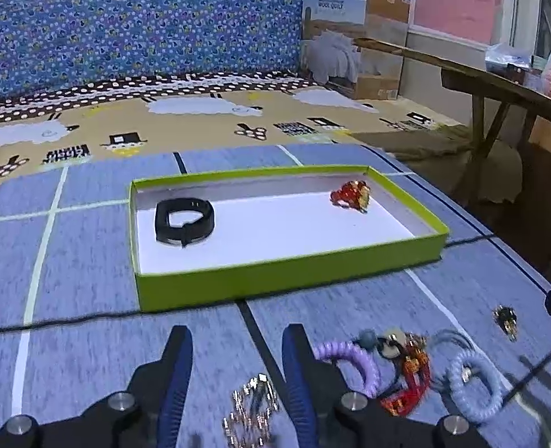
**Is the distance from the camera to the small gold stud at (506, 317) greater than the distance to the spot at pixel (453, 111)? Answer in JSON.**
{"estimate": false}

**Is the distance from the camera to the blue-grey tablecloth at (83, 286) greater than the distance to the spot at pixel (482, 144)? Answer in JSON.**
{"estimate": false}

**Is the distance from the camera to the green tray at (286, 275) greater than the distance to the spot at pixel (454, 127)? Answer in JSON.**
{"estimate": false}

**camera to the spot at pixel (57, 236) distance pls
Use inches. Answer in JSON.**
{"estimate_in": 11.1}

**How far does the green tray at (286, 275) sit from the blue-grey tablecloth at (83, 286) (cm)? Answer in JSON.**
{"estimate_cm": 15.5}

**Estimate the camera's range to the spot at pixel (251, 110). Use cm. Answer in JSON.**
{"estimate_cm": 101.4}

